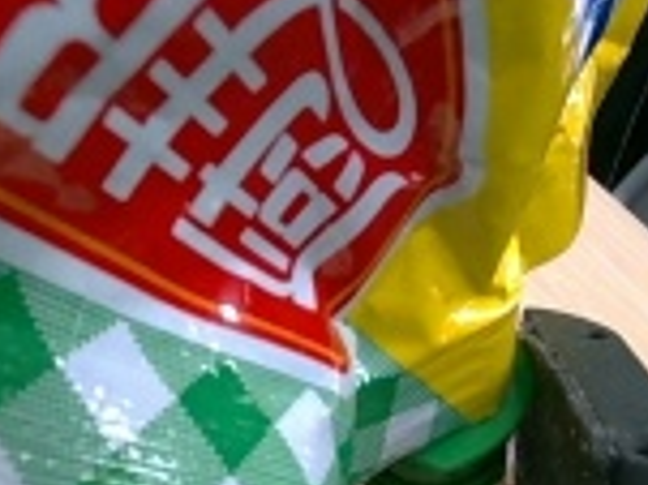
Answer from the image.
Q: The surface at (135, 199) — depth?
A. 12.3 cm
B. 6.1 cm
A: B.
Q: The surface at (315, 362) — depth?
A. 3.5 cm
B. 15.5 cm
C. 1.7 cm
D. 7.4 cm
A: D.
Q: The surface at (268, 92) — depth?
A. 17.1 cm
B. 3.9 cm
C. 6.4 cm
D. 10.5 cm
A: C.
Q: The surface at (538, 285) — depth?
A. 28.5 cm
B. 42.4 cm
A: B.
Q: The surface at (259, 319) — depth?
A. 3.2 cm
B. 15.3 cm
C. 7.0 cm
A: C.
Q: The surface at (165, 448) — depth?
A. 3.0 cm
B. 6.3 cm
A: B.
